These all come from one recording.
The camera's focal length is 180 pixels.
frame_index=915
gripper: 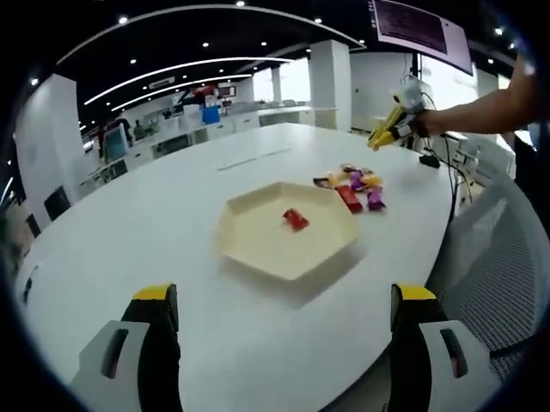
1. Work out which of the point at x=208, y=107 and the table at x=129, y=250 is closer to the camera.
The table at x=129, y=250
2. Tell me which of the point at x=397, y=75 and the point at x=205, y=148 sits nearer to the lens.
The point at x=205, y=148
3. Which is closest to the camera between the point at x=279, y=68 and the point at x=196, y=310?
The point at x=196, y=310
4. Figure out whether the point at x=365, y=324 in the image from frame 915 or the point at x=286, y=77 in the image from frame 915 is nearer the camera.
The point at x=365, y=324 in the image from frame 915
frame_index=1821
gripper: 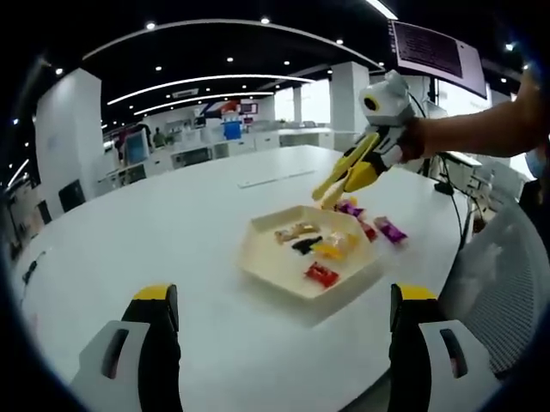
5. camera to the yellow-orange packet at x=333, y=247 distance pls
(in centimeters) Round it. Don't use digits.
Twenty-six centimetres
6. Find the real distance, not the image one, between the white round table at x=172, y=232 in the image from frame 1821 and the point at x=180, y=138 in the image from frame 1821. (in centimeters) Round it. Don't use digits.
Two hundred seventeen centimetres
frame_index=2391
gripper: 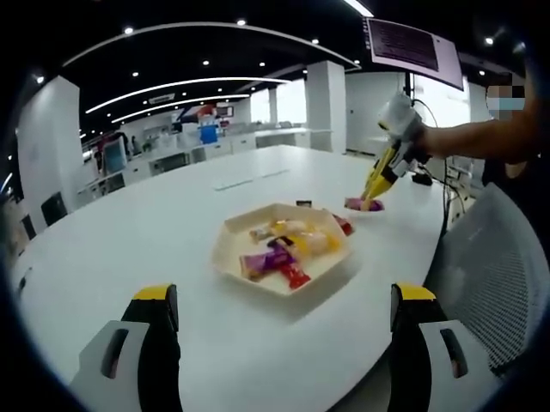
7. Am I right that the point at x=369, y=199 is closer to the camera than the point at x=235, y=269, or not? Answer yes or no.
No
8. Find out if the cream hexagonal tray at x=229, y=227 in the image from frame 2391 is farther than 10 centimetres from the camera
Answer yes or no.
Yes
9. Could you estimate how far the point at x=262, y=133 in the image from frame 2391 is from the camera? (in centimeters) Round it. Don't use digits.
Three hundred fourteen centimetres
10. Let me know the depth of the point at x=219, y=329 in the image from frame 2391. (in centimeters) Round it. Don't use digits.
Seventeen centimetres
